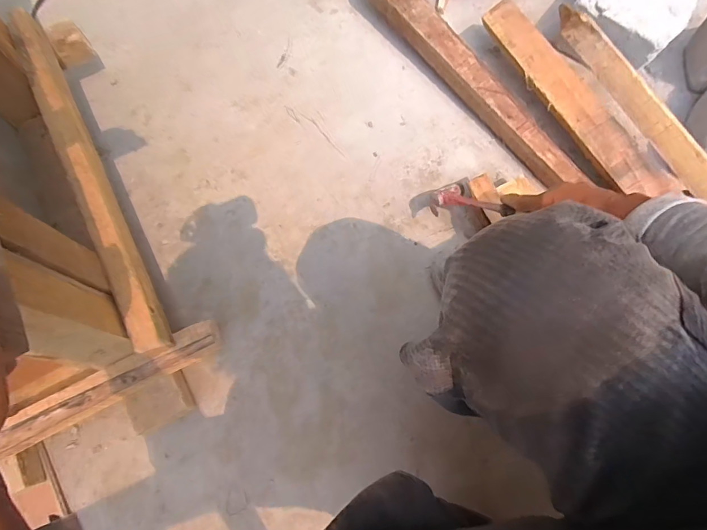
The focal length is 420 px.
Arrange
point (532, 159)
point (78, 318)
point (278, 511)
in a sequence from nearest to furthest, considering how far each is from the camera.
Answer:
point (78, 318), point (278, 511), point (532, 159)

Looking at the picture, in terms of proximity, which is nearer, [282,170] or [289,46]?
[282,170]

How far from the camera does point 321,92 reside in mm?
778

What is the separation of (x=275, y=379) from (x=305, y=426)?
0.271 ft

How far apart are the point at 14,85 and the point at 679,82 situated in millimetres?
1088

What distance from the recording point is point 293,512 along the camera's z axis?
58.1cm

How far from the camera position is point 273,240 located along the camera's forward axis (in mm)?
692

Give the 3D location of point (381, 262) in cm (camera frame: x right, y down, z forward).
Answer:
(4.4, -0.3, 68.8)

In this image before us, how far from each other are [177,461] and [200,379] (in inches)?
4.62

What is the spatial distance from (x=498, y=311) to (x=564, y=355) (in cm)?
3.7

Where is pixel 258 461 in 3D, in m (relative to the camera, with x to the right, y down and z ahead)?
(-0.139, 0.289, 0.601)

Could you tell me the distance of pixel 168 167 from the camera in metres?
0.73

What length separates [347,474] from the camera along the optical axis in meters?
0.59

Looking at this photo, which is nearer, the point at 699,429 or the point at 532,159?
the point at 699,429

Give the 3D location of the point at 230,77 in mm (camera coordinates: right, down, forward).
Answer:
(-228, -345, 785)

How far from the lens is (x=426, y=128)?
0.76 meters

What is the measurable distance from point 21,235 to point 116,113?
1.565ft

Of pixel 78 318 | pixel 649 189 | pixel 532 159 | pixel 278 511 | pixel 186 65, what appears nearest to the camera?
pixel 78 318

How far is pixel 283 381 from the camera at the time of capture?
24.77 inches

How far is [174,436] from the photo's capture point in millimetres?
589

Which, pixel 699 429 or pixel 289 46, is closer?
pixel 699 429

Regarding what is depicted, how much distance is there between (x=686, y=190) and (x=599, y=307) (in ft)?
1.78

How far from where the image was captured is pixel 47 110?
1.887 feet
